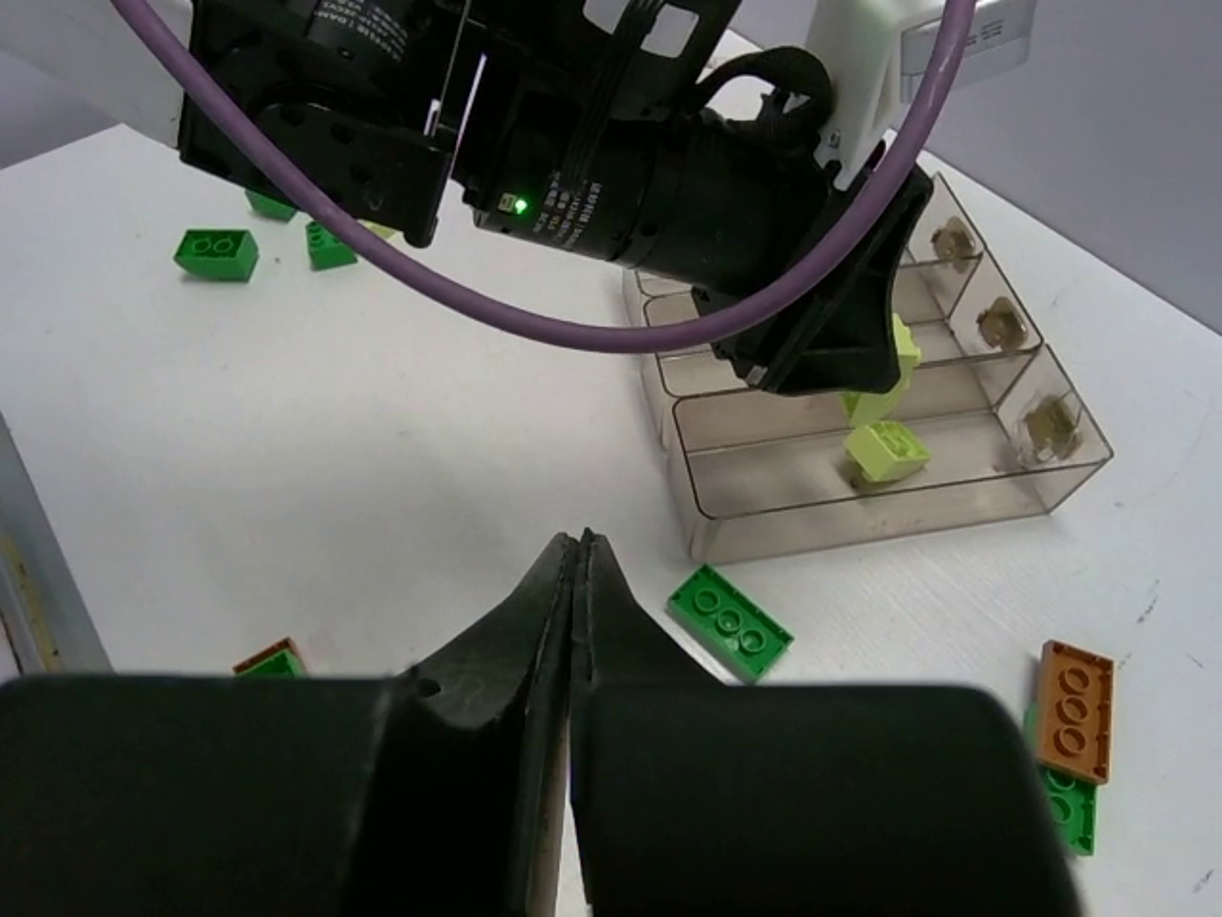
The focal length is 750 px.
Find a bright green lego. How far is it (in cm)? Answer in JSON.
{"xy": [718, 616], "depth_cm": 40.6}
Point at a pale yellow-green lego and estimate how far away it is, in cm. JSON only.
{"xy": [888, 453], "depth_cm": 42.9}
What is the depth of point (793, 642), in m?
0.410
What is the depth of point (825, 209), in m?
0.256
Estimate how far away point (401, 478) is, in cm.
46.5
